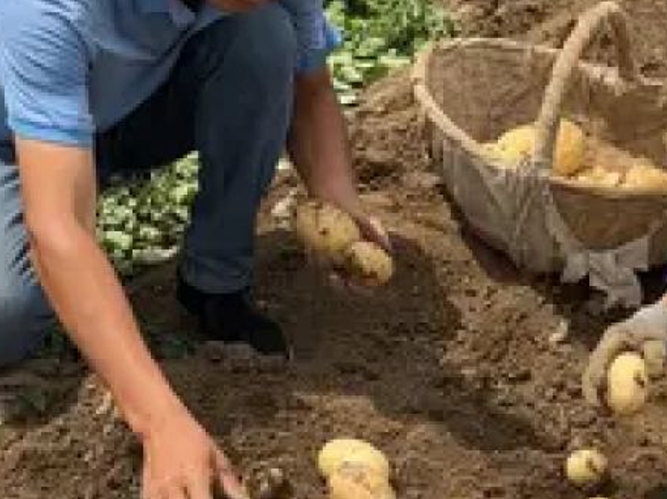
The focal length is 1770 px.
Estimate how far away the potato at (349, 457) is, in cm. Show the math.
Opposite edges: (316, 457), (389, 462)
Physical size ~ 13.3 cm
Size in the image = sqrt((389 - 316)**2 + (462 - 457)**2) = 73 px
Depth = focal length * physical size / size in the image = 1770 * 13.3 / 73 = 322.5 cm
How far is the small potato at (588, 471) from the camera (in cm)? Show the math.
Opposite edges: (563, 468), (608, 468)
Physical size ~ 8.9 cm
Size in the image = 608 - 563 = 45 px
Depth = focal length * physical size / size in the image = 1770 * 8.9 / 45 = 350.1 cm
